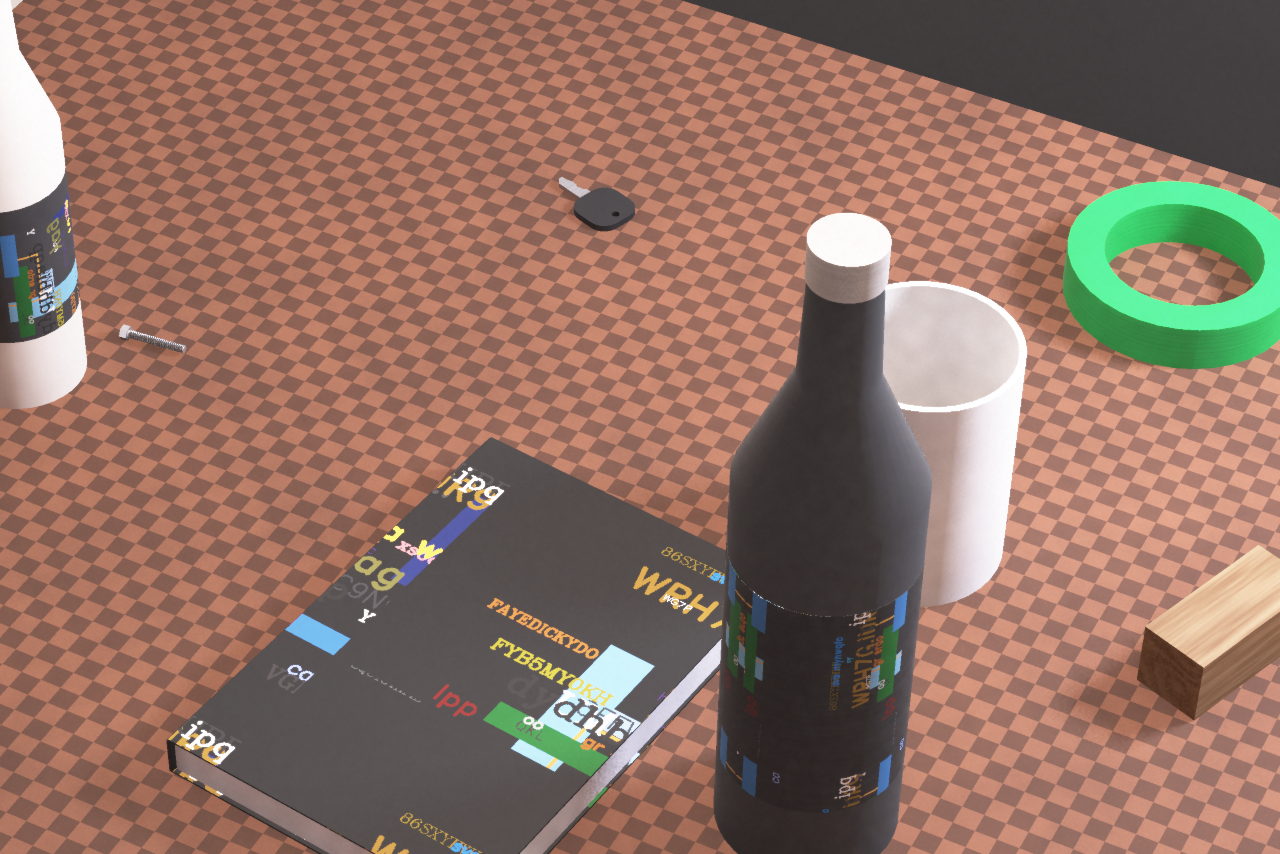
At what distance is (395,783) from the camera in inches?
57.03

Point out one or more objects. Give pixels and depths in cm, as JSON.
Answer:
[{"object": "book", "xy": [469, 672], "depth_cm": 149.5}, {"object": "bottle", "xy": [823, 577], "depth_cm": 132.7}]

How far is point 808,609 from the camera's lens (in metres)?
1.34

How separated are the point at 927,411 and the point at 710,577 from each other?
0.421 ft

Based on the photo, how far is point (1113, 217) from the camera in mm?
1720

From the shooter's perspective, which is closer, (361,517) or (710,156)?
(361,517)

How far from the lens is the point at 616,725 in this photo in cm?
147.4

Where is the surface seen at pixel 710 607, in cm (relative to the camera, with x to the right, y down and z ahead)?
(3.0, 7.7, 152.6)

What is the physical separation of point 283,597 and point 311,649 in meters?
0.06

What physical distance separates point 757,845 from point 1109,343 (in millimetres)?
367

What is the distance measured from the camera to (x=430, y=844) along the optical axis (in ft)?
4.67

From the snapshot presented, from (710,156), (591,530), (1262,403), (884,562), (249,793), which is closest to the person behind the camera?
(884,562)

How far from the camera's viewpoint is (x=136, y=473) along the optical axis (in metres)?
1.61

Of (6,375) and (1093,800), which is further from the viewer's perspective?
(6,375)

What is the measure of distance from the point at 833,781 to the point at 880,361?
19.4 cm

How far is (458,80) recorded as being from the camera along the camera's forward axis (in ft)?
6.01

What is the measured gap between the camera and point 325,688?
58.53 inches

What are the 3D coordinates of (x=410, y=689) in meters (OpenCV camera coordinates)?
(-0.095, 0.109, 1.487)
